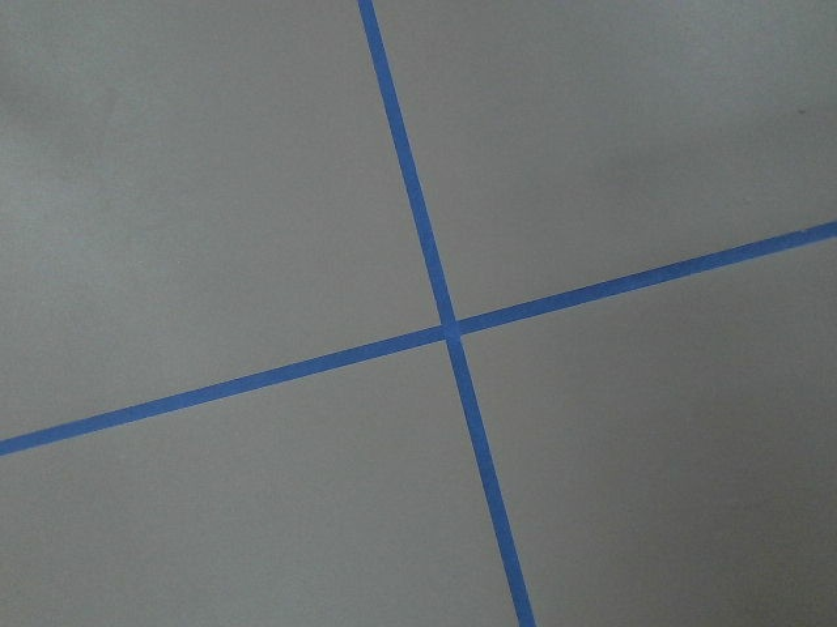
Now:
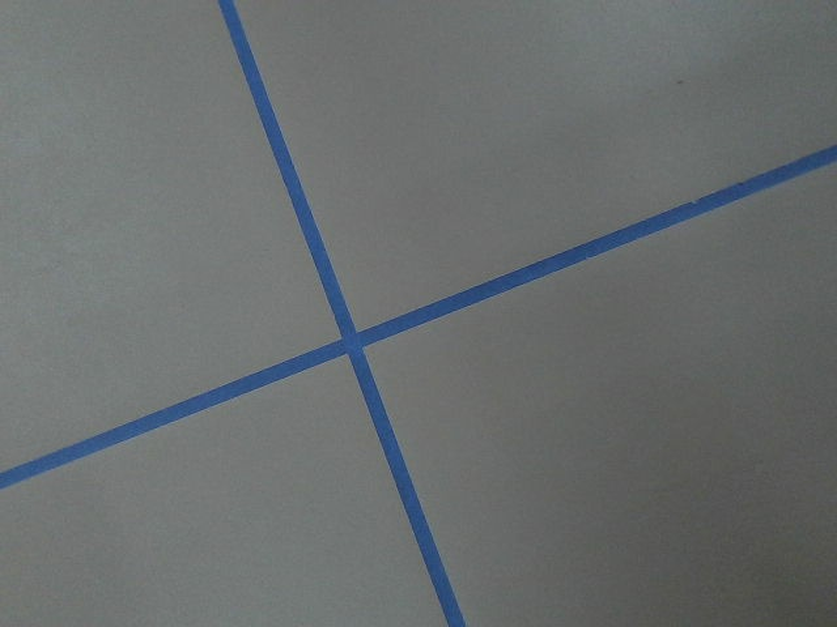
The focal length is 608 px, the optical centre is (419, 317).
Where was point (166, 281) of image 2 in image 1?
[275, 249]
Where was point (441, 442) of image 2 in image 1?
[528, 436]
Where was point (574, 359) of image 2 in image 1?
[668, 371]
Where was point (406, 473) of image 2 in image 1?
[490, 462]
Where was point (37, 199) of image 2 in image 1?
[157, 155]
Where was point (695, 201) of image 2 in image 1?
[804, 230]
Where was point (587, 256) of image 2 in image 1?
[692, 272]
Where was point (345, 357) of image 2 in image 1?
[443, 343]
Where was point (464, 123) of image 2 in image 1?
[584, 128]
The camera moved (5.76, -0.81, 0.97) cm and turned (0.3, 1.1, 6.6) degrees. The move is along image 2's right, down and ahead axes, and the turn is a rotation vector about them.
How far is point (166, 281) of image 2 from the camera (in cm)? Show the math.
Match in image 1: (275, 249)
Lens distortion: small
Without the rotation = (275, 249) rotated by (-0.3, -1.1, -6.6) degrees = (256, 270)
Shift in x = 256 - 166 = 90 px
Pixels from centre = 256 - 419 = -163 px
Depth = (focal length * move right - pixels from centre * move ahead) / shift = (608 * 5.76 - (-163) * 0.97) / 90 = (3502.08 - (-158.11)) / 90 = 3660.19 / 90 = 40.7 cm
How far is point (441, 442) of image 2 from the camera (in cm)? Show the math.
Match in image 1: (528, 436)
Lens distortion: small
Without the rotation = (528, 436) rotated by (-0.3, -1.1, -6.6) degrees = (529, 426)
Shift in x = 529 - 441 = 88 px
Pixels from centre = 529 - 419 = 110 px
Depth = (focal length * move right - pixels from centre * move ahead) / shift = (608 * 5.76 - 110 * 0.97) / 88 = (3502.08 - 106.7) / 88 = 3395.38 / 88 = 38.6 cm
